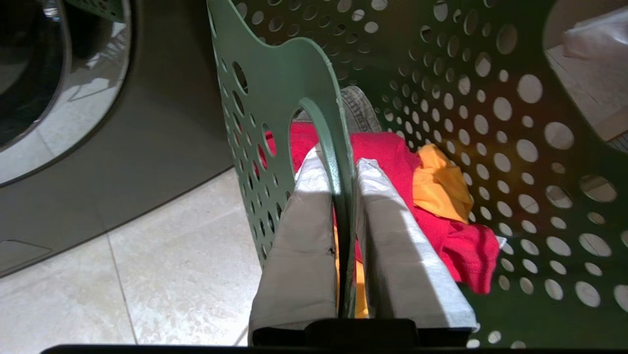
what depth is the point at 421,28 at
26.5 centimetres
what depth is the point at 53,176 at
44.6 centimetres
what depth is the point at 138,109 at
44.9 centimetres
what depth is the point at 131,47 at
36.1 centimetres
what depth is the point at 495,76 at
22.1 centimetres
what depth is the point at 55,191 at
47.2 centimetres
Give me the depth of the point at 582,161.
18.7 centimetres
